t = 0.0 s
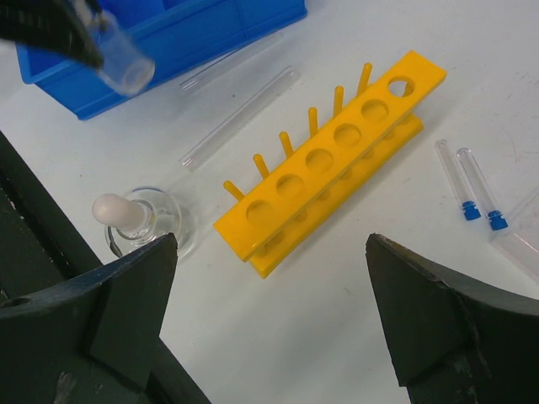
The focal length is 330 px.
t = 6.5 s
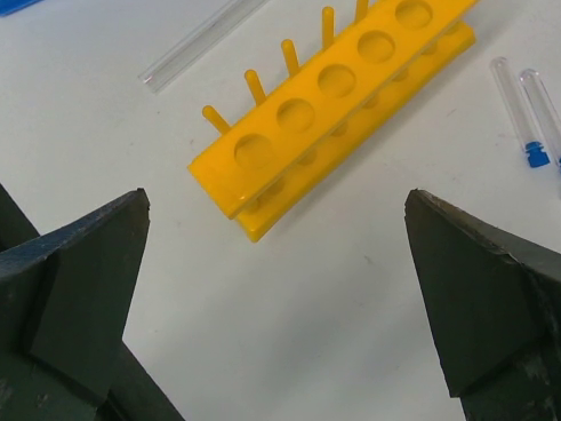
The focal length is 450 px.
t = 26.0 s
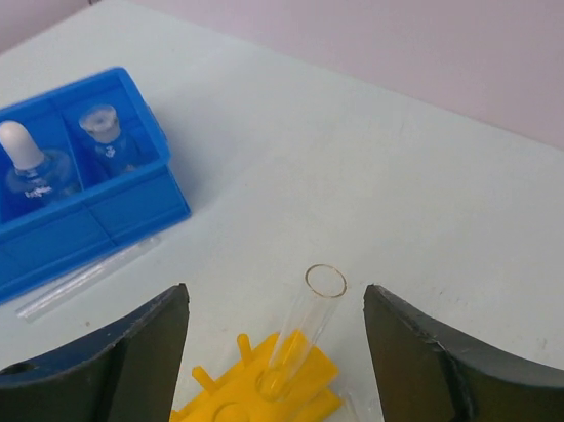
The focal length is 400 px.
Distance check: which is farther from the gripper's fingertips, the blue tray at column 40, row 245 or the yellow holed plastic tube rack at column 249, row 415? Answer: the blue tray
